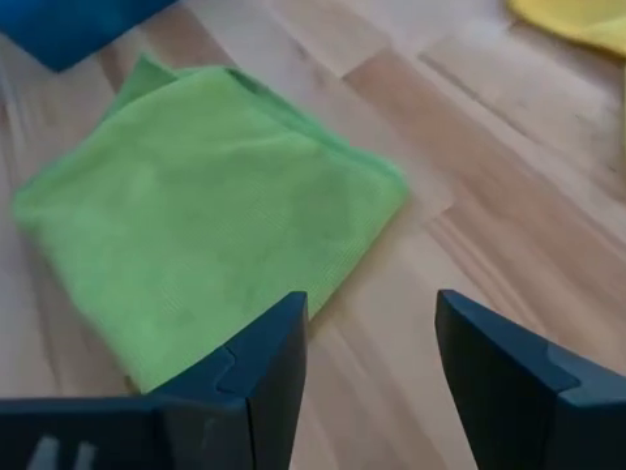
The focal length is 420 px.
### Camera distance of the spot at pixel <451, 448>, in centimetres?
15.5 centimetres.

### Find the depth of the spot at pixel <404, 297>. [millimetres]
187 millimetres.

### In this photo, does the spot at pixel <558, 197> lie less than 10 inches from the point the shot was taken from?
Yes.

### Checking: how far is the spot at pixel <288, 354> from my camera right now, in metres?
0.082 metres.

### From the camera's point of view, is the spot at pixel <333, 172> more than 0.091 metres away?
Yes.

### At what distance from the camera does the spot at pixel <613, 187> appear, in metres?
0.181 metres.

